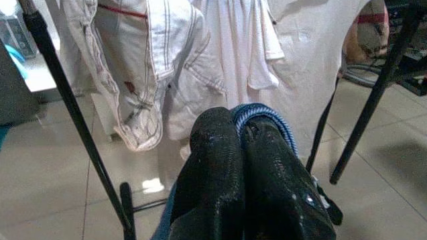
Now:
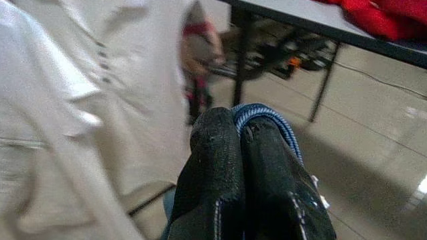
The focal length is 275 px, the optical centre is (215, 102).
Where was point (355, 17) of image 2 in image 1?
out of view
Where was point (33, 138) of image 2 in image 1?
[222, 84]
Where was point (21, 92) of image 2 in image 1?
[230, 47]
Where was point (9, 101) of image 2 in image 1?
[219, 53]
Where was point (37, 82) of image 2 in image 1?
[244, 42]
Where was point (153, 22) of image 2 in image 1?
[330, 8]
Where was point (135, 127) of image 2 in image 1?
[280, 99]
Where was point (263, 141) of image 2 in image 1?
on the gripper
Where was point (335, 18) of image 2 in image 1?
out of view
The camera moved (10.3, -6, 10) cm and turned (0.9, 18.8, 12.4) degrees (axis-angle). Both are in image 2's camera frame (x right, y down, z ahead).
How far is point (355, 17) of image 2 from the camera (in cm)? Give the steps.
Match in image 1: out of view, so can't triangulate
Estimated depth ≈ 46.1 cm
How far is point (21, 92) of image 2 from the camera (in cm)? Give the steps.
Match in image 1: (230, 47)
Lens distortion: small
With the camera's turn undone = (230, 47) rotated by (-0.9, -18.8, -12.4) degrees = (126, 57)
Shift in x = 126 − 21 = 105 px
Pixels from centre = 126 − 215 = -89 px
Depth = (focal length × move right − pixels from centre × move ahead) / shift = (275 × 10.3 − (-89) × 10) / 105 = (2832.5 − (-890)) / 105 = 3722.5 / 105 = 35.5 cm
